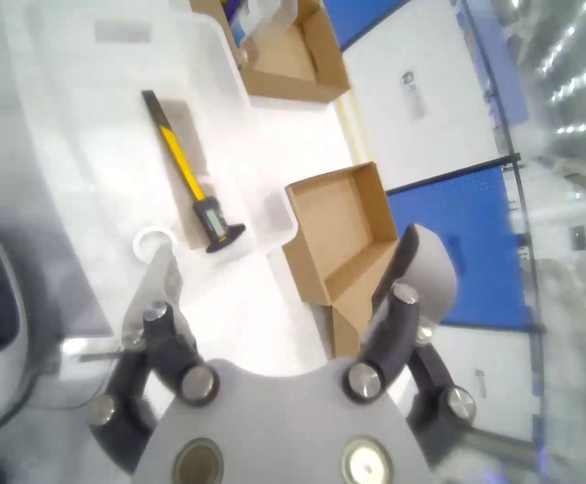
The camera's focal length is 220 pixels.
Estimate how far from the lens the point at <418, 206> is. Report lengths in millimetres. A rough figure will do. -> It's roughly 2130 mm from the lens.
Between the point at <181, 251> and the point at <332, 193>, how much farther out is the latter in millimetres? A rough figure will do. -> 226 mm farther.
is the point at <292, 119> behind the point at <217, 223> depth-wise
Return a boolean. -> true
